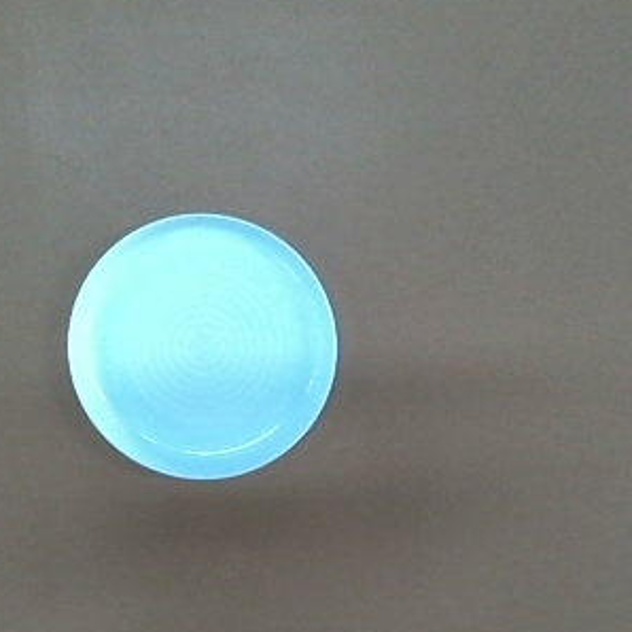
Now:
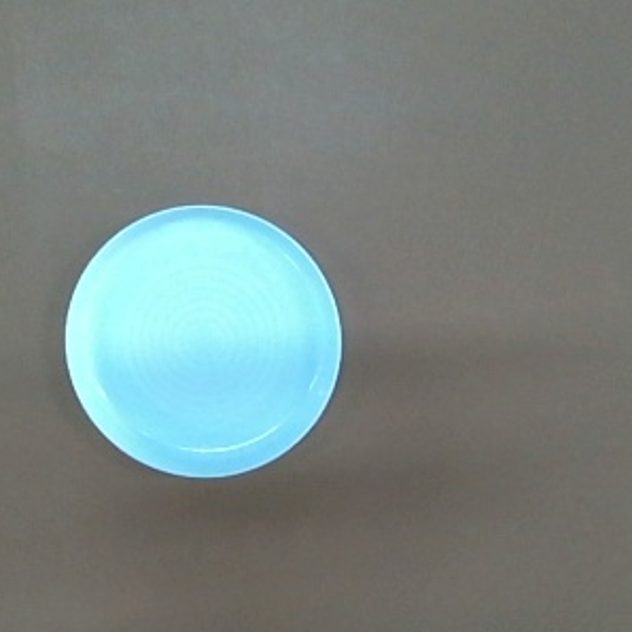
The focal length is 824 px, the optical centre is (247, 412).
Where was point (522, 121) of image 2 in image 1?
[515, 141]
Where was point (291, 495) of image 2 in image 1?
[285, 499]
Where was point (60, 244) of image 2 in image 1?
[65, 249]
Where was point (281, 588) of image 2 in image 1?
[273, 591]
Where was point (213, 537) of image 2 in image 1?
[207, 539]
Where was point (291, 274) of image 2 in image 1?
[290, 283]
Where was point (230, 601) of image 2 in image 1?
[222, 603]
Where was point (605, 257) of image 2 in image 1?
[592, 273]
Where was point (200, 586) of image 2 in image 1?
[193, 588]
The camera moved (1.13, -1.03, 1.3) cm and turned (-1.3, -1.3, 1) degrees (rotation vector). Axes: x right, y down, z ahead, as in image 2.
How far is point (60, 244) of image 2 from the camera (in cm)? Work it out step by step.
Match in image 1: (65, 249)
Lens distortion: small
Corrected for the turn = (65, 249) rotated by (1.3, 1.3, -1) degrees = (81, 233)
Disparity in x = 81 - 60 = 21 px
Pixels from centre = 81 - 247 = -166 px
Depth = (focal length * move right - pixels from centre * move ahead) / disparity = (824 * 1.13 - (-166) * 1.3) / 21 = (931.12 - (-215.8)) / 21 = 1146.92 / 21 = 54.6 cm
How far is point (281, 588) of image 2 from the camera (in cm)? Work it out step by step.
Match in image 1: (273, 591)
Lens distortion: small
Corrected for the turn = (273, 591) rotated by (1.3, 1.3, -1) degrees = (295, 571)
Disparity in y = 571 - 588 = -17 px
Pixels from centre = 571 - 412 = 159 px
Depth = (focal length * move down - pixels from centre * move ahead) / disparity = (824 * (-1.03) - 159 * 1.3) / (-17) = (-848.72 - 206.7) / (-17) = -1055.42 / (-17) = 62.1 cm
